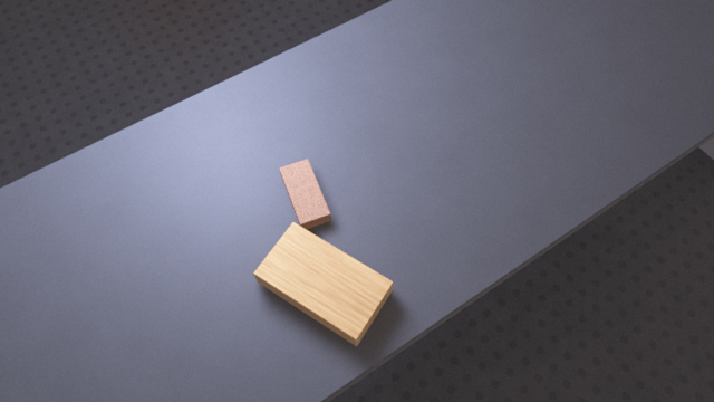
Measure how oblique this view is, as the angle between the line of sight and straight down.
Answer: 28°
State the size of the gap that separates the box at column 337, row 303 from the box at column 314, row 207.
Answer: 6 mm
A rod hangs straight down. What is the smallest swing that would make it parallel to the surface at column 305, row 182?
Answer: 90°
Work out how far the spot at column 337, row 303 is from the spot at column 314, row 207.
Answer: 148 mm
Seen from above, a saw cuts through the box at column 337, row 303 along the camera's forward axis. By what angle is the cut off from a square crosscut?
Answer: 33°
